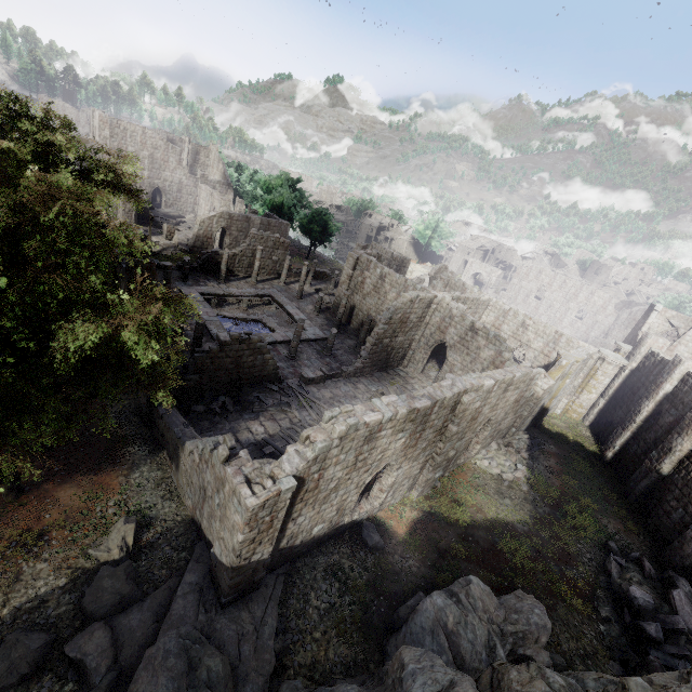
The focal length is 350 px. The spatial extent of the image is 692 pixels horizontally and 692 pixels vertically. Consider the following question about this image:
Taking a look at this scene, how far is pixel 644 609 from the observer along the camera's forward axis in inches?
542

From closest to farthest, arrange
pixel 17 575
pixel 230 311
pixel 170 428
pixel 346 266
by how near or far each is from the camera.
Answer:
pixel 17 575, pixel 170 428, pixel 230 311, pixel 346 266

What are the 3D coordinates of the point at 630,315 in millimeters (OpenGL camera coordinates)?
(46653, 5046, -56656)

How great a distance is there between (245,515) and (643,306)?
75942 millimetres

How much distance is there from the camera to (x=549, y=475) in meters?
21.7

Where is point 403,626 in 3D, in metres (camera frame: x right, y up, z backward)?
(1.88, -9.12, -11.24)

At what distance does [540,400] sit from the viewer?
2242 cm

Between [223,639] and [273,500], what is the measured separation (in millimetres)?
4890

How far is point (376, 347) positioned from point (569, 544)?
51.8 ft

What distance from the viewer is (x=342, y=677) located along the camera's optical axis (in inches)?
405

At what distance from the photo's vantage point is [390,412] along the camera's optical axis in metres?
11.2

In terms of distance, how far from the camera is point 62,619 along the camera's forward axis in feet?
32.6

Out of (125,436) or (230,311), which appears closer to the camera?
(125,436)

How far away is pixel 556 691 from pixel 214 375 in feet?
55.6

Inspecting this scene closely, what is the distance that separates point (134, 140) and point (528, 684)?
6794 centimetres

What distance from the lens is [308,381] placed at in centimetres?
2322

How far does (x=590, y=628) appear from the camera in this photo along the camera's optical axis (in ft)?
44.1

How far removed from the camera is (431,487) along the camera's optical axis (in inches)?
695

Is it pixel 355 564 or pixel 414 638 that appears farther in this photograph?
pixel 355 564

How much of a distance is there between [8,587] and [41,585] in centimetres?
79

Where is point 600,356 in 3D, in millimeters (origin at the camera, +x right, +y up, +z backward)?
(20503, -827, -27859)

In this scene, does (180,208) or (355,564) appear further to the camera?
(180,208)

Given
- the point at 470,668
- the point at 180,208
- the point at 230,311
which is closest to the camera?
the point at 470,668
